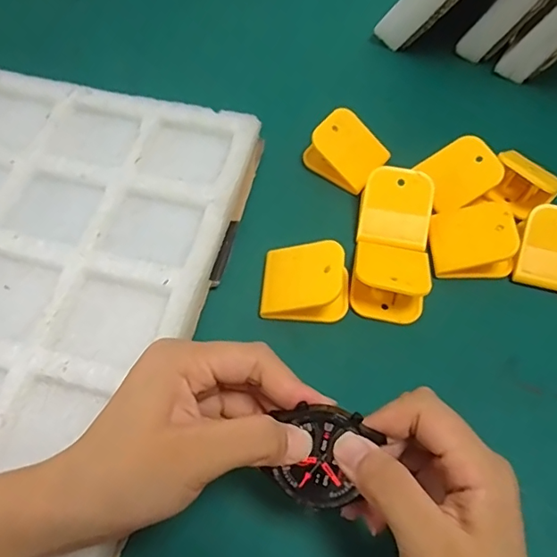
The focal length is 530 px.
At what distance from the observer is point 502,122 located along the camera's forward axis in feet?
1.615

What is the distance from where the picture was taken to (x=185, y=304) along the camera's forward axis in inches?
12.19

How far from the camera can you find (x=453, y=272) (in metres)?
0.355

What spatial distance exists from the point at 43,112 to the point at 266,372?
279 mm

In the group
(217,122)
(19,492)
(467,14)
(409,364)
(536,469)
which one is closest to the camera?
(19,492)

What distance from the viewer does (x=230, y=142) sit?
14.72 inches

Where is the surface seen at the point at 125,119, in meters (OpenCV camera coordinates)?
(-0.111, -0.115, 0.383)

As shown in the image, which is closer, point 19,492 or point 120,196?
point 19,492

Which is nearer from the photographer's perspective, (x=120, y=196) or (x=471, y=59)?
(x=120, y=196)

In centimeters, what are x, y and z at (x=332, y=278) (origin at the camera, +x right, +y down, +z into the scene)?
(3.3, 0.0, 32.5)

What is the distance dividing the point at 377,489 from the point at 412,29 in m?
0.396

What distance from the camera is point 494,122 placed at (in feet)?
1.624

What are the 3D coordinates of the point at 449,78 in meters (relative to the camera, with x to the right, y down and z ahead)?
(0.159, -0.186, 0.492)

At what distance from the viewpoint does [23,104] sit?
0.393m

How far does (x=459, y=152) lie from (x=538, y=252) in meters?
0.092

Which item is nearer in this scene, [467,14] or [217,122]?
[217,122]

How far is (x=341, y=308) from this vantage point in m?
0.340

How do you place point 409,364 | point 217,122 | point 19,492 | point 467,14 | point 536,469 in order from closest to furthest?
point 19,492 → point 217,122 → point 467,14 → point 536,469 → point 409,364

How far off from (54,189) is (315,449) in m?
0.246

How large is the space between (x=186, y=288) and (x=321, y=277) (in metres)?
0.083

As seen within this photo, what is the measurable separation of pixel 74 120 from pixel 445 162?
272mm

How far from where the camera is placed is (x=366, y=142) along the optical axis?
40.3 cm

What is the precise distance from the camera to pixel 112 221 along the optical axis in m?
0.345
